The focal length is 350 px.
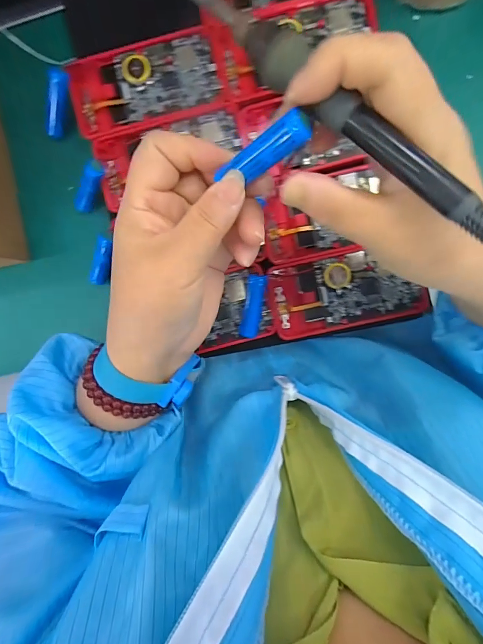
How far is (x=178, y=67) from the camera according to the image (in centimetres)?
28.3

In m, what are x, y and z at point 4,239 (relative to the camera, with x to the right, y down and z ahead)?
(-0.198, -0.069, 0.291)

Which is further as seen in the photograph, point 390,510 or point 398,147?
point 390,510

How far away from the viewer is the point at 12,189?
312 mm

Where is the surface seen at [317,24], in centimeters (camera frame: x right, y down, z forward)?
(6.0, -23.5, 27.4)

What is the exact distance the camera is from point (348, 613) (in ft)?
0.501

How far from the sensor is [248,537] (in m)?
0.150

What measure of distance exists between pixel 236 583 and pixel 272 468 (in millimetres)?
51

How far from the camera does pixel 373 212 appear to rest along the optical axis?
0.158 metres

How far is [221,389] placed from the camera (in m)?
0.299

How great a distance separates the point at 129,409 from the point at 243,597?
114 mm

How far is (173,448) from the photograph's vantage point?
8.49 inches

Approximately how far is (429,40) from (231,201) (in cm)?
27.4

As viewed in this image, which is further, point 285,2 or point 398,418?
point 285,2

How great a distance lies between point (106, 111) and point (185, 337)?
0.738 feet

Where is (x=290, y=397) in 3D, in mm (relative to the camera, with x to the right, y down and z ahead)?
(33, 50, 232)

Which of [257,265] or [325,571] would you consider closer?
[325,571]

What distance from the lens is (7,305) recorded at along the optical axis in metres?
1.569

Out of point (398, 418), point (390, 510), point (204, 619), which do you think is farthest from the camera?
point (398, 418)

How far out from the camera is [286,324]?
29.7 cm

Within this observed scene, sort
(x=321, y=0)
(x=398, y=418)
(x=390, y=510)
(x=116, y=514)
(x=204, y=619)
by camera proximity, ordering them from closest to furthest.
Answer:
(x=204, y=619) → (x=390, y=510) → (x=116, y=514) → (x=398, y=418) → (x=321, y=0)

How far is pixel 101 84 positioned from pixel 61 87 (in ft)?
0.104

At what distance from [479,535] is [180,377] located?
0.531 ft
